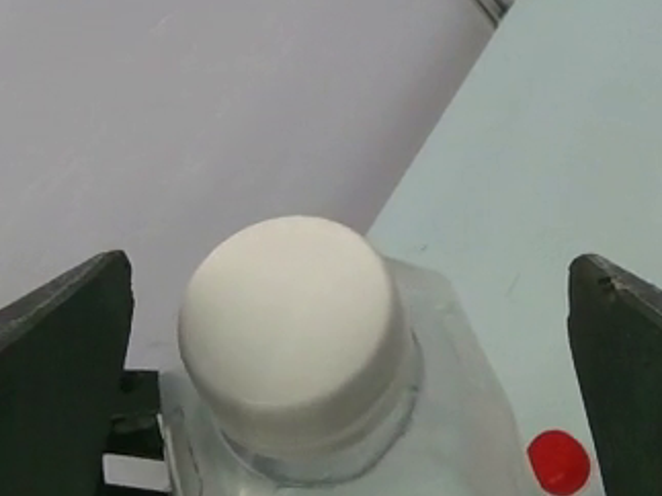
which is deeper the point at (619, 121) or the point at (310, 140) The point at (310, 140)
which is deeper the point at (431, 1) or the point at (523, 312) The point at (431, 1)
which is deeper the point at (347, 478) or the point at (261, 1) The point at (261, 1)
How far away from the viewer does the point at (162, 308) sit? 0.904m
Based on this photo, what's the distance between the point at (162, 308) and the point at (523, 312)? 0.400m
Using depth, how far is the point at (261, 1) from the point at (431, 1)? 0.250m
